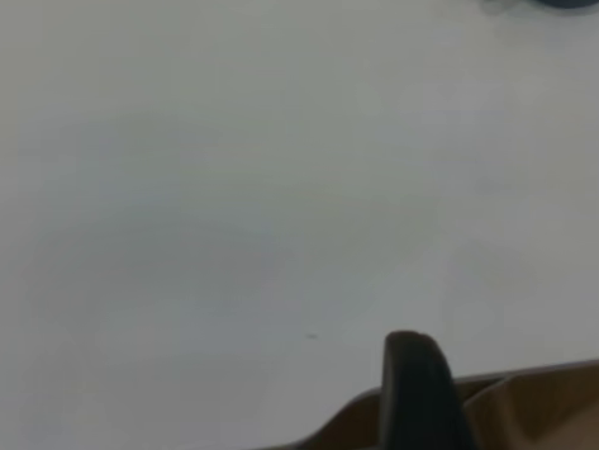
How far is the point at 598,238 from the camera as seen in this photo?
54.0cm

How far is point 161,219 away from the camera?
516 mm

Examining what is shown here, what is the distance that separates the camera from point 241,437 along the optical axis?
1.523 ft

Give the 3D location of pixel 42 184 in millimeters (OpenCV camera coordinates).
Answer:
(-173, -27, 518)

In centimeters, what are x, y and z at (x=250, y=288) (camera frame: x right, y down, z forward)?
(-3.2, 4.1, 50.2)

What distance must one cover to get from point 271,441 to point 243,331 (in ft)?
0.226

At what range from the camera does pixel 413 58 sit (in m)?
0.587

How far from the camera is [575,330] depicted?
0.512 m

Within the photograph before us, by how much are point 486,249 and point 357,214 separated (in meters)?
0.089

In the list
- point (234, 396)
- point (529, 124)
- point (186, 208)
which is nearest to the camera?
point (234, 396)

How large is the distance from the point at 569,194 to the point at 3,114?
0.399 metres

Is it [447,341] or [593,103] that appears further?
[593,103]

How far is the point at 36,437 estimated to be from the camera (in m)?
0.453

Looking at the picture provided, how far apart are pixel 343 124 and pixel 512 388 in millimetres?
931

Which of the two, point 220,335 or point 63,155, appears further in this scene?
point 63,155

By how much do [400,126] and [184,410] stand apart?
25.0cm

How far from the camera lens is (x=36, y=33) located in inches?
22.26

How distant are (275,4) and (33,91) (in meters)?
0.193

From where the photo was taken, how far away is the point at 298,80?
57.0cm

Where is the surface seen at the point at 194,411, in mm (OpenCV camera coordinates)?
(-63, 112, 468)

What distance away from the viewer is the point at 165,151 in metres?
0.537

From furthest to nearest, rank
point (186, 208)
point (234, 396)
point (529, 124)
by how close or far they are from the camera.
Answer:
point (529, 124) → point (186, 208) → point (234, 396)
